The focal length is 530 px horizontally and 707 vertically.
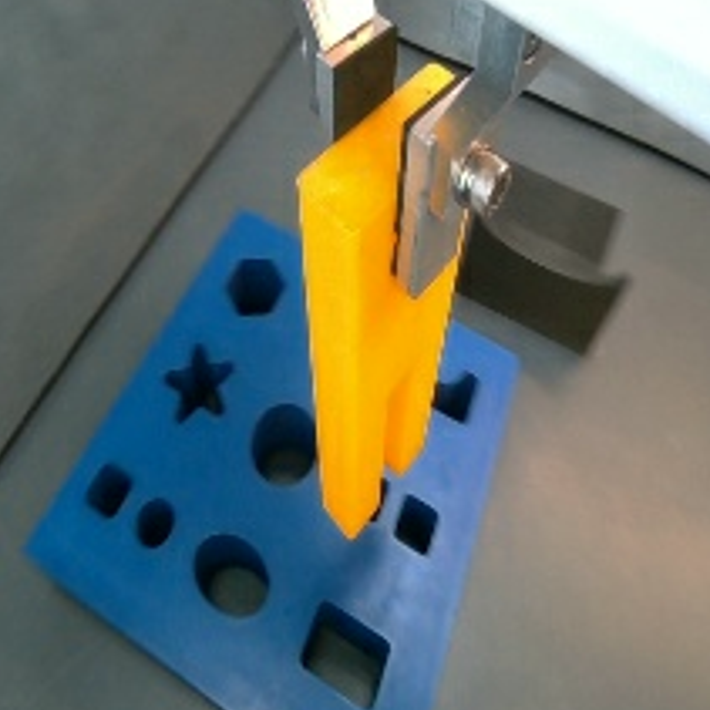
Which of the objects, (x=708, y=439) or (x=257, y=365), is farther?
(x=708, y=439)

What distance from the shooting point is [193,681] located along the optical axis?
27.4cm

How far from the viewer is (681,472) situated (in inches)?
15.69

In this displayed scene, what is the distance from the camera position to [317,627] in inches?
12.80

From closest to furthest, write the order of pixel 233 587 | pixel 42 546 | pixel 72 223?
pixel 42 546 < pixel 233 587 < pixel 72 223

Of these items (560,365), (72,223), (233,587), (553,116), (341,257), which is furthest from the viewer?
(553,116)

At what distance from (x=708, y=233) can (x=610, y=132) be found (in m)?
0.126

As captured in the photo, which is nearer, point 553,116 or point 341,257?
point 341,257

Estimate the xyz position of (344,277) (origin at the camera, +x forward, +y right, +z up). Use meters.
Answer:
(0.135, -0.003, 0.015)

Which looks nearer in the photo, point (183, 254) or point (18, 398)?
point (18, 398)

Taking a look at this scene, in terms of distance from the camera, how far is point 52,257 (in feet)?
1.276

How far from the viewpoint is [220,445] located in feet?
1.078

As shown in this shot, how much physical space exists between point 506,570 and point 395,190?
0.283 meters

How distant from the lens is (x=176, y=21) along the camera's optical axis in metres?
0.471

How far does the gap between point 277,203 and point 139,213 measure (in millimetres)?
120

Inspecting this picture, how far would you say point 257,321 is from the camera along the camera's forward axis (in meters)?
0.369

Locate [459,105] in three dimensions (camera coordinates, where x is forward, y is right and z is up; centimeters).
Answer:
(11.0, 2.2, 4.0)

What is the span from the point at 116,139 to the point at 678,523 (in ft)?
1.602

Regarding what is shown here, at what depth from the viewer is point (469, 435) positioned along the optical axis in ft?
1.127

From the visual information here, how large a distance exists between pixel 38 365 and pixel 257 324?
0.164 m

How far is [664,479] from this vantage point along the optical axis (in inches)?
15.56

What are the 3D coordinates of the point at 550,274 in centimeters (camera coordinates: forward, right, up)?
(39.9, 14.9, 4.6)

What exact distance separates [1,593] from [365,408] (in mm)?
289
